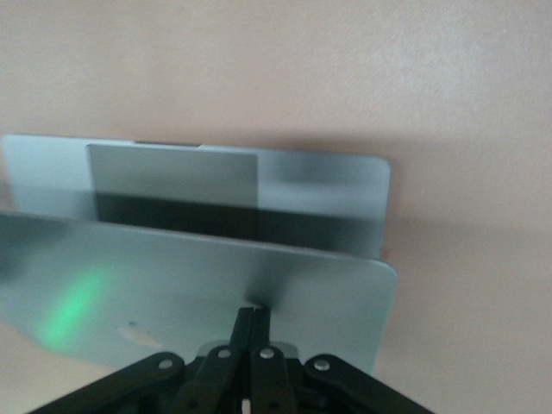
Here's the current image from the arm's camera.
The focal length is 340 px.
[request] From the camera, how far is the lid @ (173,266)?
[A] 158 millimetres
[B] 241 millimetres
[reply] [A] 158 millimetres
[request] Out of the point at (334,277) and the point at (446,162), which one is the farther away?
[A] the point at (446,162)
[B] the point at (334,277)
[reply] [A] the point at (446,162)
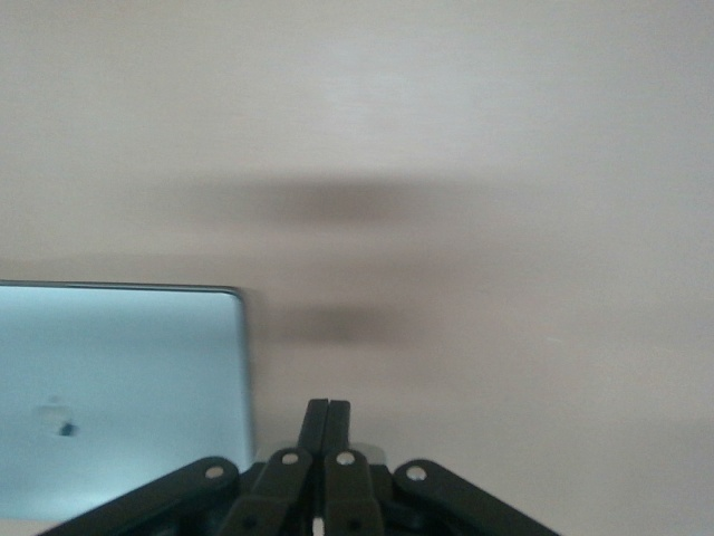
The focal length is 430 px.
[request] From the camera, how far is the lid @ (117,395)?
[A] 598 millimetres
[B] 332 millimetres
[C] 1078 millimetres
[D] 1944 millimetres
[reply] [B] 332 millimetres
